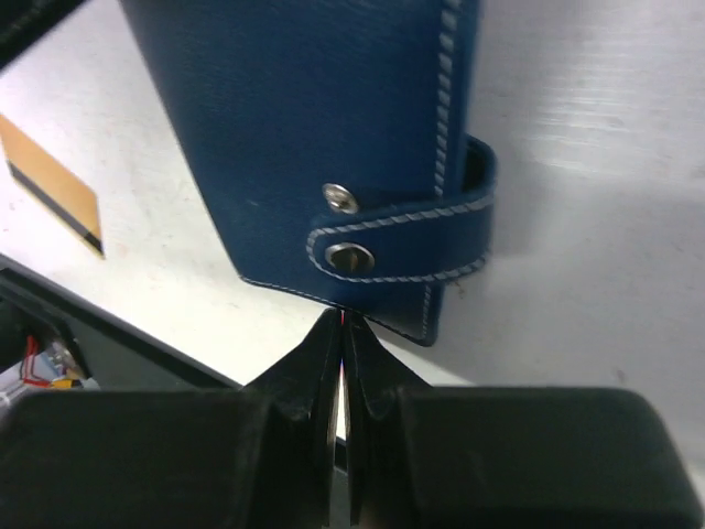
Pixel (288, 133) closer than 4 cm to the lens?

Nope

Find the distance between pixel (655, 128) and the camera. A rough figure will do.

8 cm

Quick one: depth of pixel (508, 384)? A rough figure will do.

13 cm

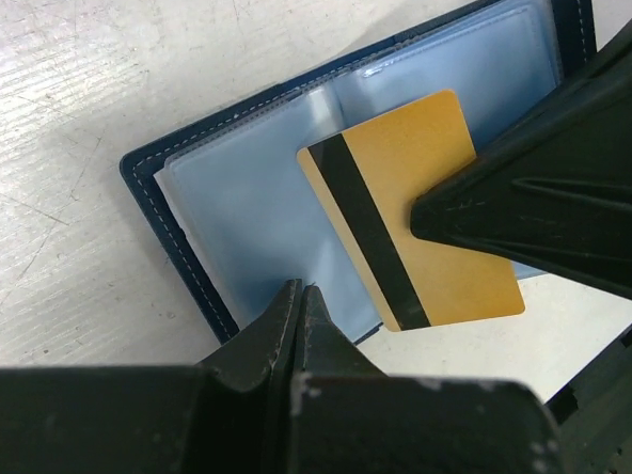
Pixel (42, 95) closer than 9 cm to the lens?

Nope

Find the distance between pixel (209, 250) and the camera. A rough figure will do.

13 cm

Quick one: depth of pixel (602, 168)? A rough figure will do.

10 cm

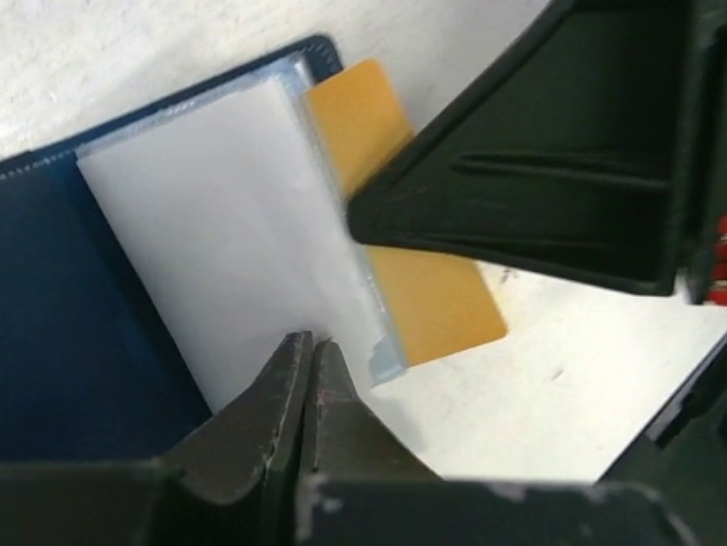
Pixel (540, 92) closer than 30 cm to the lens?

Yep

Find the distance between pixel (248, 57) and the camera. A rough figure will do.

18 cm

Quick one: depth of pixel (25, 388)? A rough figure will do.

16 cm

